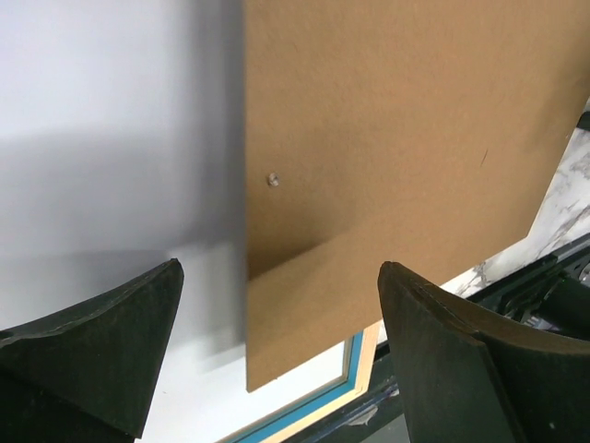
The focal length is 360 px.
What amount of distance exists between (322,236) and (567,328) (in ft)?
1.320

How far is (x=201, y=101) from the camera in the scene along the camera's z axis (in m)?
0.137

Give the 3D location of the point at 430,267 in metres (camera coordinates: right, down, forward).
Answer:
(0.094, 0.029, 0.253)

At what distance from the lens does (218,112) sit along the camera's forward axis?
0.142 meters

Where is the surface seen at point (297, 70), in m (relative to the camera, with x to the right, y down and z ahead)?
(0.000, -0.053, 0.124)

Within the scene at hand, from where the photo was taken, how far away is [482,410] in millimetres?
70

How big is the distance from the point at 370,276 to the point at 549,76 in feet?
0.574

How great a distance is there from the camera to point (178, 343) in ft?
0.612

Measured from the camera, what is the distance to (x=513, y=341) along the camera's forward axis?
2.60 inches

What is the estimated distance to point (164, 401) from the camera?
200 millimetres

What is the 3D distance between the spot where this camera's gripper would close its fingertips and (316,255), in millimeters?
30

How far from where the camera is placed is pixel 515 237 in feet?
1.089

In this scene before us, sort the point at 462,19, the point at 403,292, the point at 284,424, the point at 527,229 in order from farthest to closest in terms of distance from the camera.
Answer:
the point at 527,229 → the point at 284,424 → the point at 462,19 → the point at 403,292

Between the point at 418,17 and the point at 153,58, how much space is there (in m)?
0.105

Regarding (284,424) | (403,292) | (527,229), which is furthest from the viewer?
(527,229)

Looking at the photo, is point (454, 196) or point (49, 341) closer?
point (49, 341)

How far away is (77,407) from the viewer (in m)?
0.077

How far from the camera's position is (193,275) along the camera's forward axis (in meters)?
0.172

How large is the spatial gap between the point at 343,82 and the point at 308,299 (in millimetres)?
105

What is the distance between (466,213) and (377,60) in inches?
5.81

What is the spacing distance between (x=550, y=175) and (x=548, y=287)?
0.183 m

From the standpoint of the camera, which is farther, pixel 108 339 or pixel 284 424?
pixel 284 424

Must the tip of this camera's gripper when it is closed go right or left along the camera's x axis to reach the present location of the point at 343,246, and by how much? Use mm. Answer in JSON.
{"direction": "right", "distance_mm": 30}

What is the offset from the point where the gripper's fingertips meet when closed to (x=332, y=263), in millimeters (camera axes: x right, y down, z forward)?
(24, 0, 35)

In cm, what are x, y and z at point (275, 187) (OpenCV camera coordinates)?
(-0.9, -1.5, 14.1)

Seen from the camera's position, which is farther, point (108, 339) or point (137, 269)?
point (137, 269)

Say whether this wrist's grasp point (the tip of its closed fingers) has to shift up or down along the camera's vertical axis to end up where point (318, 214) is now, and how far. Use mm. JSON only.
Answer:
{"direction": "up", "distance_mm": 24}
